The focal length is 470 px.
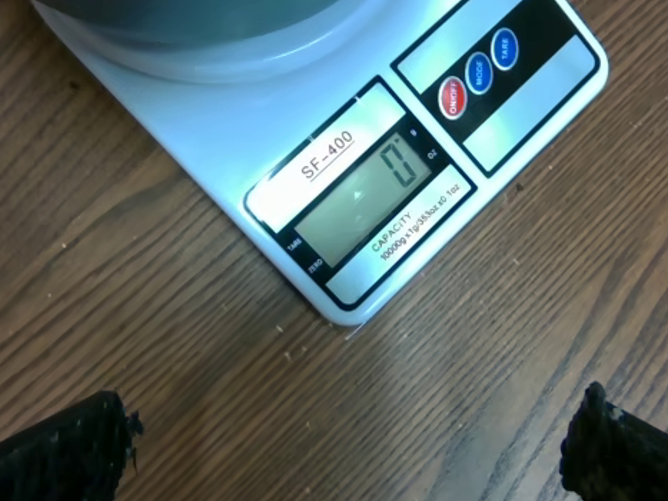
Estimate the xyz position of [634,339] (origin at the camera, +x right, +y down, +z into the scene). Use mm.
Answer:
(123, 37, 183)

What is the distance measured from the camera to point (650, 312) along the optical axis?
7.23 inches

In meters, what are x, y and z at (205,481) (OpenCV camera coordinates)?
(-0.047, 0.086, 0.173)

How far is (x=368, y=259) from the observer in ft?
0.54

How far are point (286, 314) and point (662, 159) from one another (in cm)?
17.0

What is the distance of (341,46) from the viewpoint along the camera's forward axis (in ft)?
0.54

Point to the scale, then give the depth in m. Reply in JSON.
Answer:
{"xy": [369, 196], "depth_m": 0.166}

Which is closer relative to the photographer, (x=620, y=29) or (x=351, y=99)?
(x=351, y=99)

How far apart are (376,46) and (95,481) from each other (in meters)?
0.15

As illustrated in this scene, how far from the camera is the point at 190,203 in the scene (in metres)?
0.18

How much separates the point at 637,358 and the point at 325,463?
0.433 feet

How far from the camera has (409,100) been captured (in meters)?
0.17

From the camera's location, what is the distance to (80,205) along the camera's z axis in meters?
0.18

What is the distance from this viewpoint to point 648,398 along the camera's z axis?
0.593 ft

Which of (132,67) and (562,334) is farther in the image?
(562,334)

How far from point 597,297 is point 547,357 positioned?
33mm

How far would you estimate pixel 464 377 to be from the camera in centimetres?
17.9
